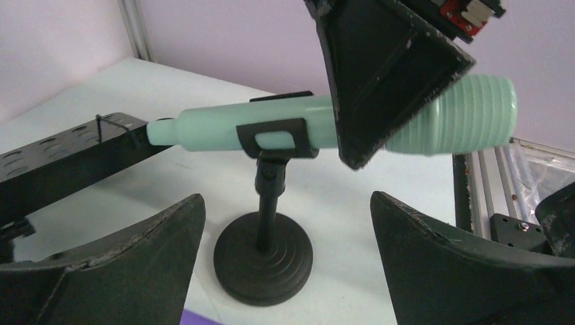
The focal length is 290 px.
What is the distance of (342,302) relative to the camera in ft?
1.001

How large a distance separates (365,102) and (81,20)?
63.0 centimetres

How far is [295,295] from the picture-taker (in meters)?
0.308

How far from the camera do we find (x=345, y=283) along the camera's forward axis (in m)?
0.320

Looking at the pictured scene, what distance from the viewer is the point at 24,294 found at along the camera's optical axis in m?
0.051

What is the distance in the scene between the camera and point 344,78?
0.138 meters

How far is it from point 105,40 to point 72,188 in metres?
0.475

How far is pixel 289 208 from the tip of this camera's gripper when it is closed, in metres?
0.241

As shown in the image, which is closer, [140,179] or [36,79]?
[140,179]

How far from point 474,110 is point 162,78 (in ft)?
1.960

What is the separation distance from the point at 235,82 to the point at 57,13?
0.329m

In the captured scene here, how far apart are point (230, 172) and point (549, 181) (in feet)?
1.634

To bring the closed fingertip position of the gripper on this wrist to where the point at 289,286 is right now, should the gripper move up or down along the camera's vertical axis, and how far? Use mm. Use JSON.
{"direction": "down", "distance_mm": 110}

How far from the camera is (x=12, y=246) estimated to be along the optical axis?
287 millimetres

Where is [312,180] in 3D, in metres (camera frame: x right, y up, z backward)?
(0.035, -0.025, -0.426)

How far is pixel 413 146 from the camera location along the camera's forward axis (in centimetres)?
15.5

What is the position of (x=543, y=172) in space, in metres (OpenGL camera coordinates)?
(0.414, -0.014, -0.469)

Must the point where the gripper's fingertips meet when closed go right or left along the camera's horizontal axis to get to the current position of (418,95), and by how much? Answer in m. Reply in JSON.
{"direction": "right", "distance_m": 0.056}

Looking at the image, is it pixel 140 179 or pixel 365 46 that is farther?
pixel 140 179

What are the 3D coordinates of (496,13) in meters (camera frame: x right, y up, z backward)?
(0.076, 0.055, -0.106)

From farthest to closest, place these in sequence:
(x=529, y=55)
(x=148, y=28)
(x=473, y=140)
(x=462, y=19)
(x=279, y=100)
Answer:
(x=148, y=28) → (x=529, y=55) → (x=279, y=100) → (x=473, y=140) → (x=462, y=19)

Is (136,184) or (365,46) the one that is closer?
(365,46)

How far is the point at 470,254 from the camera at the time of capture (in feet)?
0.227

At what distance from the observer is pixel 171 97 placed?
549 millimetres

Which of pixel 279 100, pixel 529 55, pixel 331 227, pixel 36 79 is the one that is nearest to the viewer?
pixel 279 100

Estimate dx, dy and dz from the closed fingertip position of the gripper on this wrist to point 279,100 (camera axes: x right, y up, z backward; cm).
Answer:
(-0.4, 5.8, -3.5)

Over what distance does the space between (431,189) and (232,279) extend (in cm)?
31.1
